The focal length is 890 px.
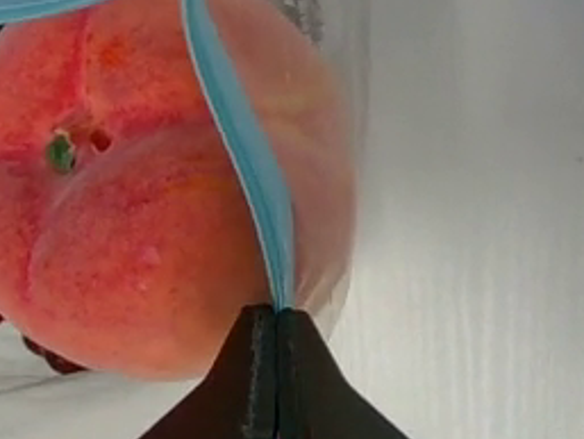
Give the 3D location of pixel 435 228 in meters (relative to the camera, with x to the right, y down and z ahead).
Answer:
(0.048, 0.003, 0.302)

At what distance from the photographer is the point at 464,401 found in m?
0.306

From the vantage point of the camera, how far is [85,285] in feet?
0.505

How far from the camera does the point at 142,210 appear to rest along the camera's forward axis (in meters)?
0.153

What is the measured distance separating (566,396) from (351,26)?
0.142 meters

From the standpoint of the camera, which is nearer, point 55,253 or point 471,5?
point 55,253

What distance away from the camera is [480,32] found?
287mm

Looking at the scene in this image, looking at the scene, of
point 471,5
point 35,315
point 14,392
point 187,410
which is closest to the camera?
point 187,410

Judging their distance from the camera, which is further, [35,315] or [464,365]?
[464,365]

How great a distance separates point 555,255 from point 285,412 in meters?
0.207

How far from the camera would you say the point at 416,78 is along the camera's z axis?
29.7cm

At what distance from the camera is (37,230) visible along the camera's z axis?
0.531 ft

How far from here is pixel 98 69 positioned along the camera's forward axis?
16.1 centimetres

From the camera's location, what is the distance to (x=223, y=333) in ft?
0.509

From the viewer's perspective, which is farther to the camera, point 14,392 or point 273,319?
point 14,392

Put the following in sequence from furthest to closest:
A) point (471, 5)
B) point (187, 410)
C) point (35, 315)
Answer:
point (471, 5) → point (35, 315) → point (187, 410)

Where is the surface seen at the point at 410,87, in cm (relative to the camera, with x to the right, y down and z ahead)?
(3.9, -4.4, 29.8)

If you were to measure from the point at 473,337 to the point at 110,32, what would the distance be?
0.606 ft

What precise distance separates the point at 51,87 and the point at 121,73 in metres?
0.015

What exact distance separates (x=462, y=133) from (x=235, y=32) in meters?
0.142

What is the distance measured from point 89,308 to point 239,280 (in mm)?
26

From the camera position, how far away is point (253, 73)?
16.8 centimetres

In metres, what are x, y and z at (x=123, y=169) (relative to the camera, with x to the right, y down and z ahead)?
(-0.030, -0.009, 0.157)
